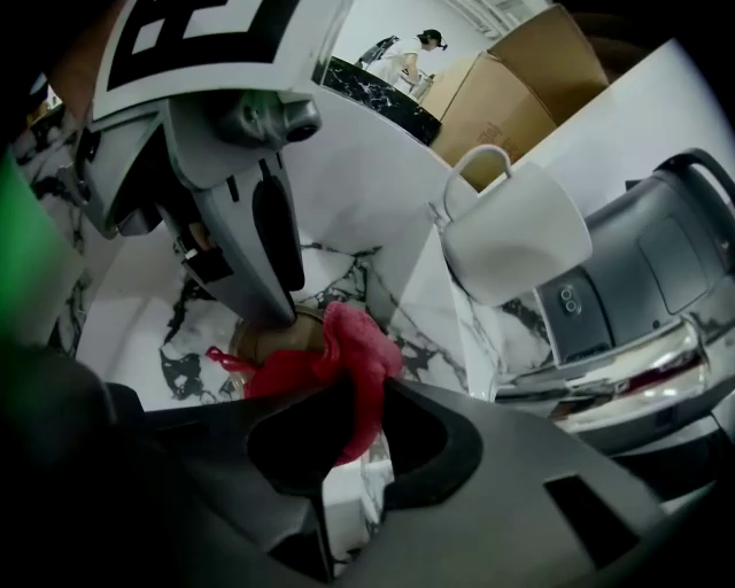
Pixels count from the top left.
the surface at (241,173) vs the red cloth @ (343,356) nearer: surface at (241,173)
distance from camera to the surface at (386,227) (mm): 212
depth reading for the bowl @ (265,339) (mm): 117
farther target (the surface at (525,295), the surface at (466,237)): surface at (525,295)
